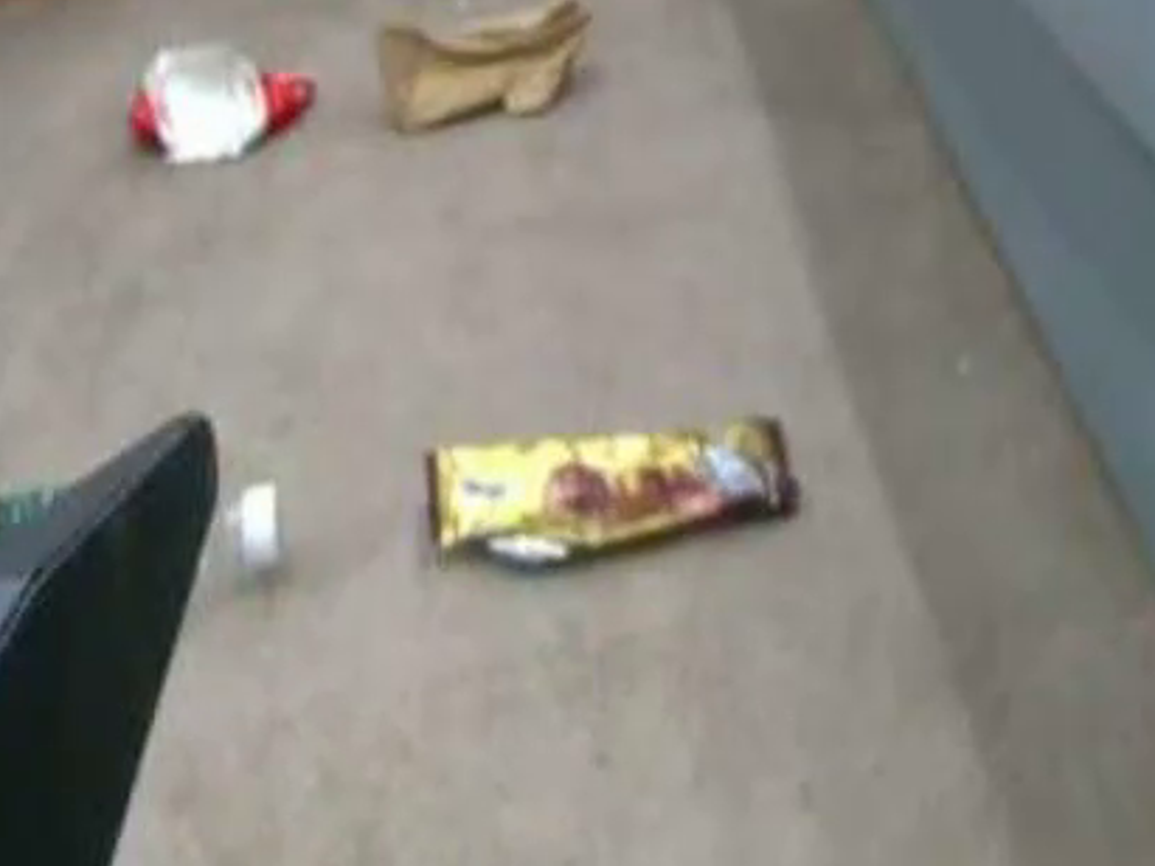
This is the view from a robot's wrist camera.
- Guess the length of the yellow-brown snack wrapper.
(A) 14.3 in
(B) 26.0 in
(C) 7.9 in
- C
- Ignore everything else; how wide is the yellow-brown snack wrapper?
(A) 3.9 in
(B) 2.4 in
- B
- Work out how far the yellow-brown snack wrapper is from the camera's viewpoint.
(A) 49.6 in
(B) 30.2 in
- B
